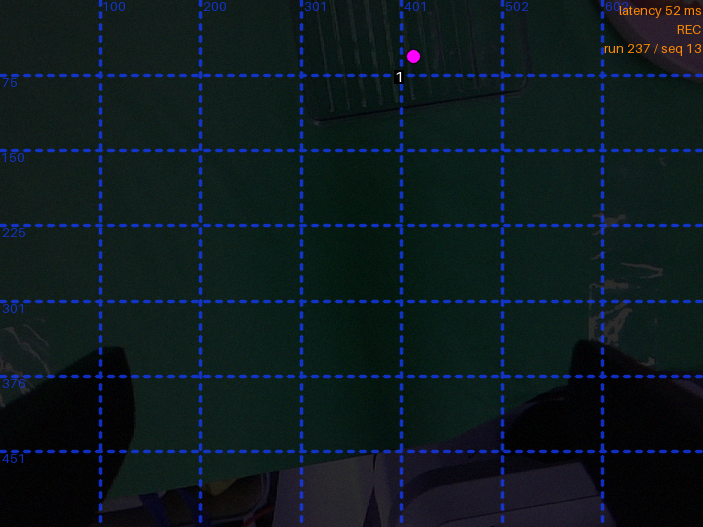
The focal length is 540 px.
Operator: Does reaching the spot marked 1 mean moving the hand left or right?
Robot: Right
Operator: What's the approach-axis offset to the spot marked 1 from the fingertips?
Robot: 282 millimetres
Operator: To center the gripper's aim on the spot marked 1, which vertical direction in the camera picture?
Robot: Up
